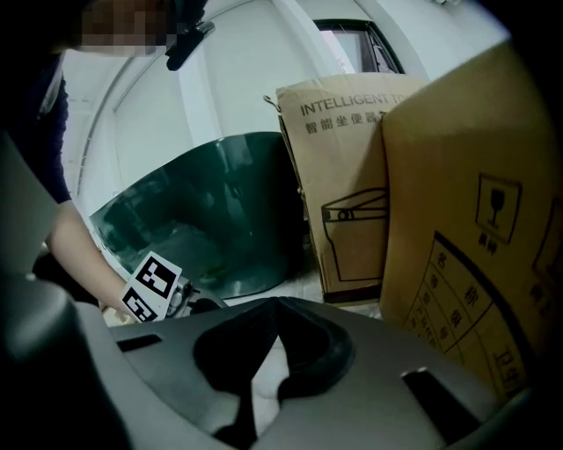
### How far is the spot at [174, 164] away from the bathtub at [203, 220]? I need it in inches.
Somewhere around 6.2 in.

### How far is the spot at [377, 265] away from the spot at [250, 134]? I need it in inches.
Somewhere around 17.5 in.

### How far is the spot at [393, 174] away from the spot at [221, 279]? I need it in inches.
Somewhere around 21.3 in.

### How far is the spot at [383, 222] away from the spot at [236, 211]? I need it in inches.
Somewhere around 13.3 in.

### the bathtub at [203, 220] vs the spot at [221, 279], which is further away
the spot at [221, 279]

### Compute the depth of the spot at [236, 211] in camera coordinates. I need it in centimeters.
32.5 cm.

